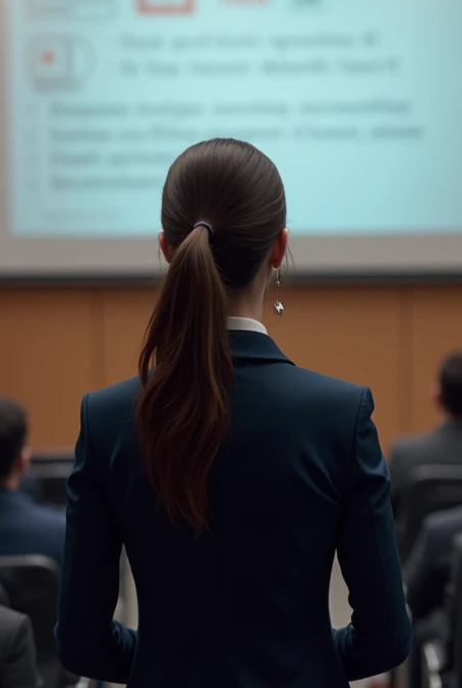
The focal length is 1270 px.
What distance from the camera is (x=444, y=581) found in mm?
3212

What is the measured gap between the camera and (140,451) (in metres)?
1.40

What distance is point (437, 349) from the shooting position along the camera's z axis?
7.13 meters

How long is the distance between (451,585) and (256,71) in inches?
177

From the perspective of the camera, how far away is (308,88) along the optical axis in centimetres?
694

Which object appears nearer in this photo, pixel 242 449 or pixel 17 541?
pixel 242 449

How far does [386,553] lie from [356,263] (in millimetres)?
5706

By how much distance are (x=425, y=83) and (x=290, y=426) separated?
5822 millimetres

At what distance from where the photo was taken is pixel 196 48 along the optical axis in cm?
695

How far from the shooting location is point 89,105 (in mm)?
7018

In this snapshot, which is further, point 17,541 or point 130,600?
point 130,600

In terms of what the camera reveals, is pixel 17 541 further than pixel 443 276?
No

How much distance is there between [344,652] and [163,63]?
5841 millimetres

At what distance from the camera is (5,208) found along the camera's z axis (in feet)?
23.3

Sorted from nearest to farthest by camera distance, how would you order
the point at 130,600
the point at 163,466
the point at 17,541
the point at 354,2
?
the point at 163,466, the point at 17,541, the point at 130,600, the point at 354,2

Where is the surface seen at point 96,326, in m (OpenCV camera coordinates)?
(-0.77, -0.10, 7.21)

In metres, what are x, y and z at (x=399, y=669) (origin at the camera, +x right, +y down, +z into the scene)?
(0.49, 0.94, 3.69)

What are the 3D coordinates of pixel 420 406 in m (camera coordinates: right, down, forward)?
(1.07, 0.35, 7.20)

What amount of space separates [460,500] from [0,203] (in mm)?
4097

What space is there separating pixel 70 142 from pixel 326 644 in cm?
588

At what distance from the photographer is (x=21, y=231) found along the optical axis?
710 centimetres

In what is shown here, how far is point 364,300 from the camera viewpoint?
7.11 metres

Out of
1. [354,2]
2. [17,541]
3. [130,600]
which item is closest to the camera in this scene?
[17,541]
